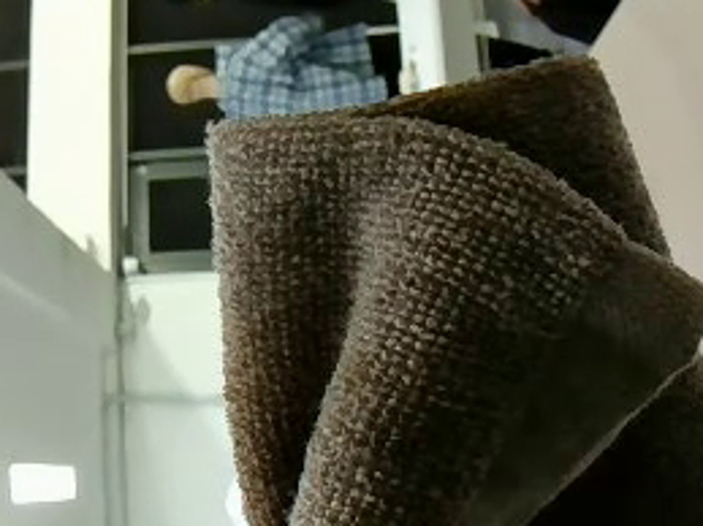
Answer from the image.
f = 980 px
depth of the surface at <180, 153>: 609.1 centimetres.
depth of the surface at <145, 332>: 592.3 centimetres.
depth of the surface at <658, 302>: 12.3 centimetres.
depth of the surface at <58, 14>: 583.8 centimetres.
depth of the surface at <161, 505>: 575.8 centimetres.
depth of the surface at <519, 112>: 14.2 centimetres.
